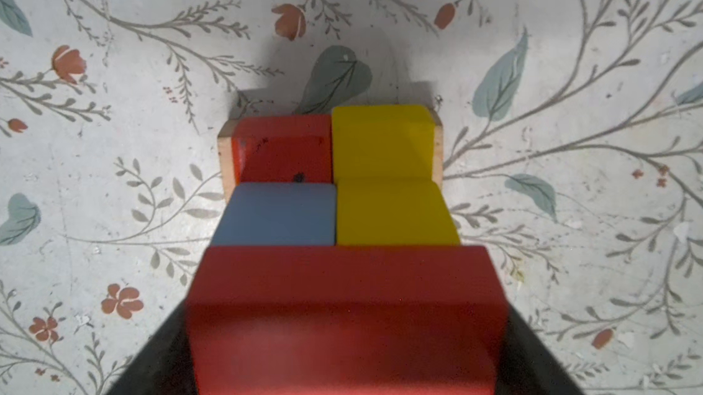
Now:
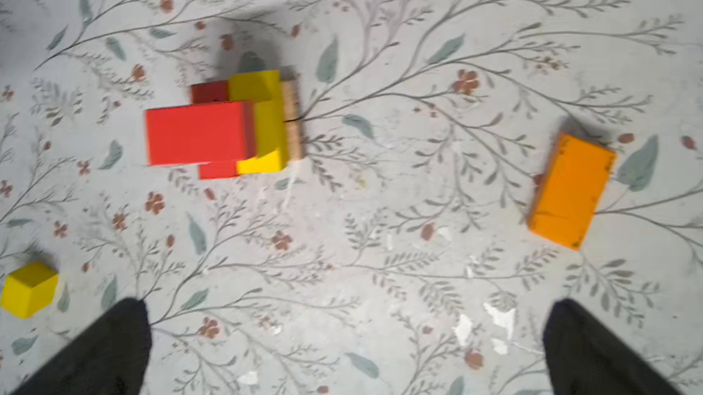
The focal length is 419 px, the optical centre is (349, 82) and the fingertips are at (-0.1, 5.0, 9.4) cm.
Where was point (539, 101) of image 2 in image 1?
out of view
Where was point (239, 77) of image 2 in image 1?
[344, 117]
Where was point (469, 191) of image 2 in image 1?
[679, 288]
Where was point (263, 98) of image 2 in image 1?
[411, 174]
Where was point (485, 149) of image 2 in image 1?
out of view
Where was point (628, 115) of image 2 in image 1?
out of view
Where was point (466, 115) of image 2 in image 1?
out of view
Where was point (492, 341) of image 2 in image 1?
out of view
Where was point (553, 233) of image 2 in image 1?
out of view
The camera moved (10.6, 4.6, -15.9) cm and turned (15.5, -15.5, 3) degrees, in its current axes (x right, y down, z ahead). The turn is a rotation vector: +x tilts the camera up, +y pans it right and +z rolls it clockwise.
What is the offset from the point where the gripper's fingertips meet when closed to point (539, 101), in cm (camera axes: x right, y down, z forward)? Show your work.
Same point in image 1: out of view, so can't triangulate
Depth by eye ~ 25.3 cm
Right of the camera = (x - centre x) * depth / focal length = (539 - 349) * 25.3 / 419 = 11.5 cm
Down from the camera = (y - centre y) * depth / focal length = (101 - 82) * 25.3 / 419 = 1.1 cm
Offset = (right, down, depth) - fingertips = (11.5, 1.1, 25.3) - (-0.1, 5.0, 9.4) = (11.6, -3.9, 15.9) cm
Is that point where the fingertips would close? no
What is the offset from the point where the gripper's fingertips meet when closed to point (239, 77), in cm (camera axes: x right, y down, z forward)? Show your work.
Same point in image 1: (344, 117)
Lens distortion: small
With the camera's turn undone = (344, 117) rotated by (-15.5, 15.5, -3) degrees = (469, 238)
Parallax in x = 469 - 239 = 230 px
Pixels from centre = 469 - 349 = 120 px
Depth = (focal length * move right - pixels from centre * move ahead) / parallax = (419 * 10.6 - 120 * (-15.9)) / 230 = (4441.4 - (-1908)) / 230 = 6349.4 / 230 = 27.6 cm
Right of the camera = (x - centre x) * depth / focal length = (239 - 349) * 27.6 / 419 = -7.2 cm
Down from the camera = (y - centre y) * depth / focal length = (77 - 82) * 27.6 / 419 = -0.3 cm
Offset = (right, down, depth) - fingertips = (-7.2, -0.3, 27.6) - (-0.1, 5.0, 9.4) = (-7.1, -5.3, 18.2) cm
Is that point where the fingertips would close? no
